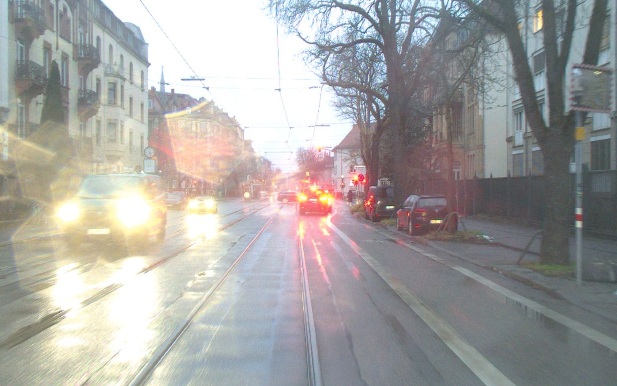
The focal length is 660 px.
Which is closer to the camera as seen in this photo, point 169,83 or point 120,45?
point 169,83

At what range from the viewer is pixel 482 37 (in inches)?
803

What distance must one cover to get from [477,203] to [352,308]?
26.0 m

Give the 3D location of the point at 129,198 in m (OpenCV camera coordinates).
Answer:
(-4.63, 0.13, 17.03)

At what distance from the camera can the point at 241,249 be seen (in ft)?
56.5

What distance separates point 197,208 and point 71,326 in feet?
125

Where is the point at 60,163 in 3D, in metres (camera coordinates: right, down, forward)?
(-12.10, -1.35, 32.16)

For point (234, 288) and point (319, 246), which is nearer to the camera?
point (234, 288)

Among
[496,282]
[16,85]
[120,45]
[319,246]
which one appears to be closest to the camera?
[496,282]

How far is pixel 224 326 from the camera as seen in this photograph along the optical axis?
7.44m

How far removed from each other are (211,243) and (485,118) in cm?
3955

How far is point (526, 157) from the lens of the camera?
140 feet

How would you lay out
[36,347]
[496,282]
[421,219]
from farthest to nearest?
1. [421,219]
2. [496,282]
3. [36,347]

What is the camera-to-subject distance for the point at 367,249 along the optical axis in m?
17.4

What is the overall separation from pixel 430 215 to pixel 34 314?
57.2ft

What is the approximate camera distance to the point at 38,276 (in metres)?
11.8

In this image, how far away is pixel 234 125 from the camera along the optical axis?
75879mm

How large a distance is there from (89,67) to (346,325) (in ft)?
166

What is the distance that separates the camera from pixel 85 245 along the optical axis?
1665cm

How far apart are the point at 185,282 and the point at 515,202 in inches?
790

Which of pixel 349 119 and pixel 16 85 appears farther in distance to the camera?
pixel 349 119

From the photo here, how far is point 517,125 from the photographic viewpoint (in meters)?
45.3

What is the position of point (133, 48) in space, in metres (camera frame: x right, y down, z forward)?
(-18.54, -14.57, 69.77)
